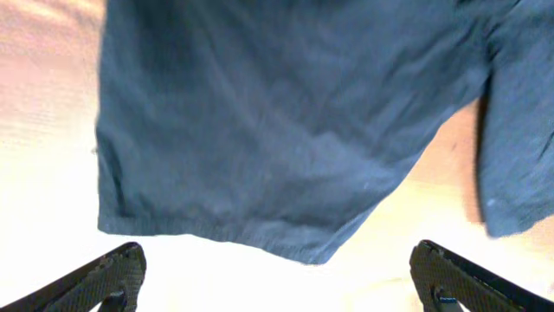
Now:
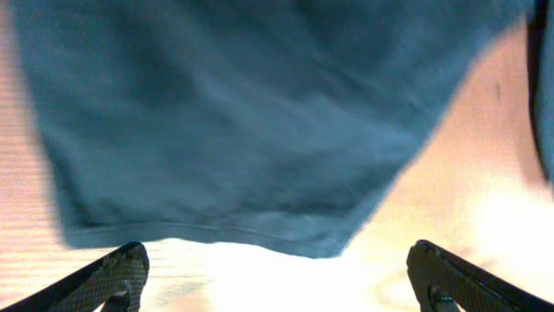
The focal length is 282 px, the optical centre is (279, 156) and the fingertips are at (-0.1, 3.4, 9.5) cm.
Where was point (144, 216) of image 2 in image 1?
[170, 212]
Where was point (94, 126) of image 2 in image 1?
[146, 130]
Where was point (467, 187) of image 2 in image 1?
[425, 220]
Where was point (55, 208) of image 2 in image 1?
[99, 196]
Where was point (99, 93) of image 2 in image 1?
[158, 105]
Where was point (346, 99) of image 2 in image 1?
[346, 138]
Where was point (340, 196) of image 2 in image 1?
[332, 214]
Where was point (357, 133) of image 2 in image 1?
[352, 166]
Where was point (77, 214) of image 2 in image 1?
[116, 204]
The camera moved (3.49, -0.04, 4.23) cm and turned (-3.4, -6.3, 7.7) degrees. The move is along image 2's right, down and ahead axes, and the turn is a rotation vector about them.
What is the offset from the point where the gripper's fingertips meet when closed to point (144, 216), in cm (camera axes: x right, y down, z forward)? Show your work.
Same point in image 1: (170, 212)
Lens distortion: small
With the camera's turn undone = (170, 212) rotated by (3.4, 6.3, -7.7) degrees = (212, 205)
Disparity in x = 212 - 144 = 68 px
Pixels from centre = 212 - 279 = -67 px
Depth = (focal length * move right - pixels from centre * move ahead) / disparity = (282 * 3.49 - (-67) * 4.23) / 68 = (984.18 - (-283.41)) / 68 = 1267.59 / 68 = 18.6 cm
Right of the camera = (x - centre x) * depth / focal length = (144 - 279) * 18.6 / 282 = -8.9 cm
Down from the camera = (y - centre y) * depth / focal length = (216 - 156) * 18.6 / 282 = 4.0 cm
From the fingertips = (right, down, depth) - fingertips = (-8.9, 4.0, 18.6) - (-0.1, 3.4, 9.5) = (-8.8, 0.6, 9.1) cm
Would closing now pinch that exact spot? no
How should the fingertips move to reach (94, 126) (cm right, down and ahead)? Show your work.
Same point in image 1: (146, 130)
Lens distortion: small
With the camera's turn undone = (146, 130) rotated by (3.4, 6.3, -7.7) degrees = (178, 130)
Disparity in x = 178 - 94 = 84 px
Pixels from centre = 178 - 279 = -101 px
Depth = (focal length * move right - pixels from centre * move ahead) / disparity = (282 * 3.49 - (-101) * 4.23) / 84 = (984.18 - (-427.23)) / 84 = 1411.41 / 84 = 16.8 cm
Right of the camera = (x - centre x) * depth / focal length = (94 - 279) * 16.8 / 282 = -11.0 cm
Down from the camera = (y - centre y) * depth / focal length = (126 - 156) * 16.8 / 282 = -1.8 cm
From the fingertips = (right, down, depth) - fingertips = (-11.0, -1.8, 16.8) - (-0.1, 3.4, 9.5) = (-10.9, -5.2, 7.3) cm
Would closing now pinch that exact spot? no
